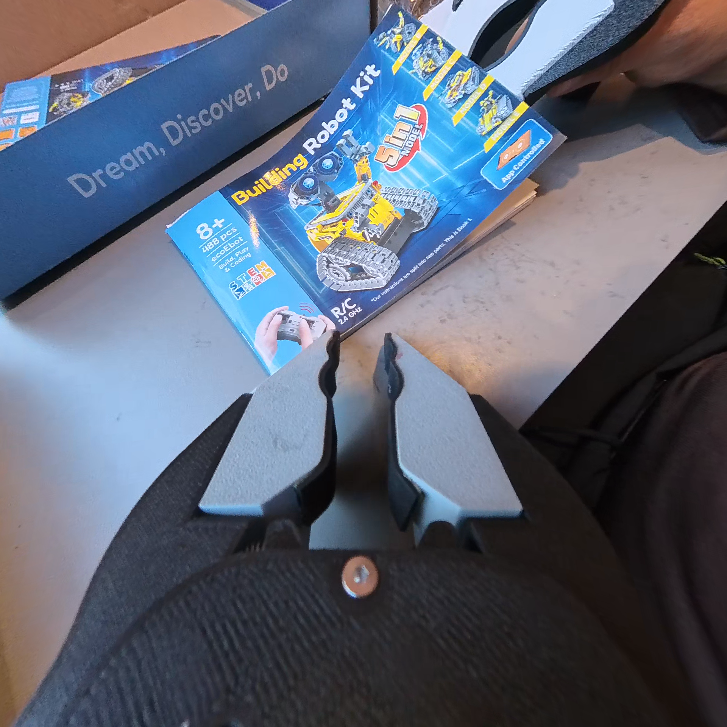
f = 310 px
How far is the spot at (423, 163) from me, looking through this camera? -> 6.7in.
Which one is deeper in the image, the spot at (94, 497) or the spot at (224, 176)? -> The spot at (224, 176).
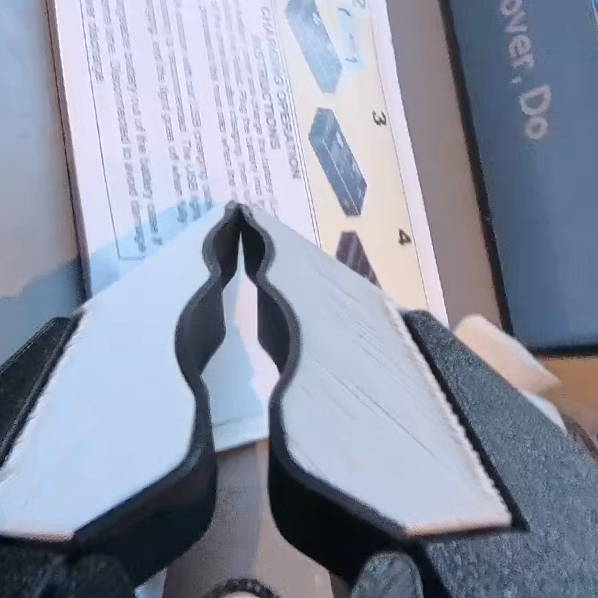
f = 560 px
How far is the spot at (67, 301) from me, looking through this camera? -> 5.0in.
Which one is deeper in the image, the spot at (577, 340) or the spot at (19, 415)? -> The spot at (577, 340).
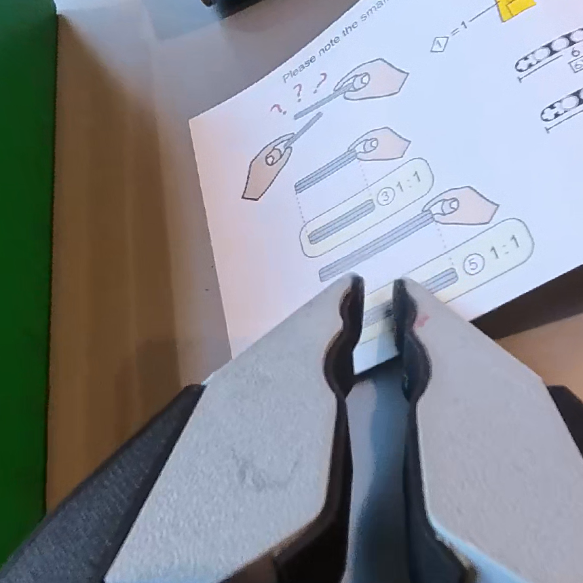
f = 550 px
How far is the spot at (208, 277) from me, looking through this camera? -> 7.7in.
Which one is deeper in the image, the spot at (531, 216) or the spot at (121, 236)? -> The spot at (121, 236).
